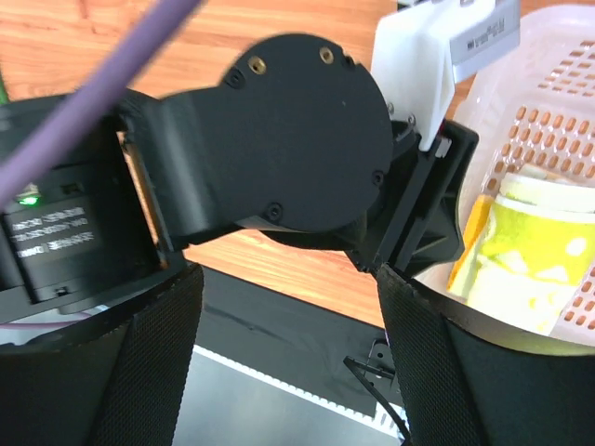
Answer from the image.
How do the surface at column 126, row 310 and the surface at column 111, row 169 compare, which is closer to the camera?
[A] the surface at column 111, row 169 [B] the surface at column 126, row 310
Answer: B
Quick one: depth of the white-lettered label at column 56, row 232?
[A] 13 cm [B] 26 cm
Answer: A
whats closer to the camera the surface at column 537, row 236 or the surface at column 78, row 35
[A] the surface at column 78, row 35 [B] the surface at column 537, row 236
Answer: B
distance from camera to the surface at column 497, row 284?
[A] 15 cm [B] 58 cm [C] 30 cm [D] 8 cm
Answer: C
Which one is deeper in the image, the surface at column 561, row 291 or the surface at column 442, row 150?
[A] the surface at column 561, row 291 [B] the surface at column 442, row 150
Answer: A
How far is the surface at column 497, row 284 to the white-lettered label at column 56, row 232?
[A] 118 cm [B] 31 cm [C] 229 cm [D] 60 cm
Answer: B
